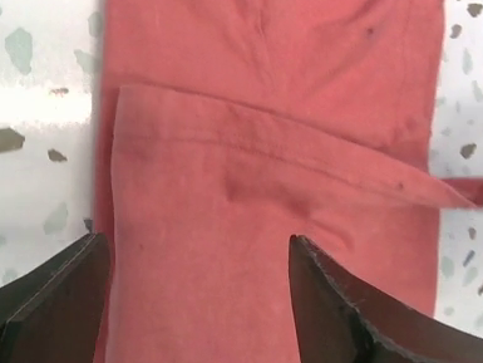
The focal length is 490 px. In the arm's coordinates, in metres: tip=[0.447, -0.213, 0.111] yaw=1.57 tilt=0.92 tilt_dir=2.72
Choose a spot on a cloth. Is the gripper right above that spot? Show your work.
Cloth: pixel (275, 24)
Going straight down, the gripper lands at: (106, 208)
Error right in the picture ~ 0.097 m
Error up in the picture ~ 0.100 m
Picture right, in the arm's axes = (cos(yaw), sin(yaw)) = (cos(1.57), sin(1.57)) = (0.001, 1.000)
Picture up, in the arm's axes = (-sin(yaw), cos(yaw)) = (-1.000, 0.001)
Move = error right * picture right + error up * picture up = 0.097 * (0.001, 1.000) + 0.100 * (-1.000, 0.001) = (-0.100, 0.097) m
Goal = tip + move = (0.447, -0.213) + (-0.100, 0.097) = (0.347, -0.116) m
Length of the move = sqrt((-0.100)**2 + 0.097**2) = 0.139 m
Lined up (within 0.02 m)? 0.139 >= 0.02, so no
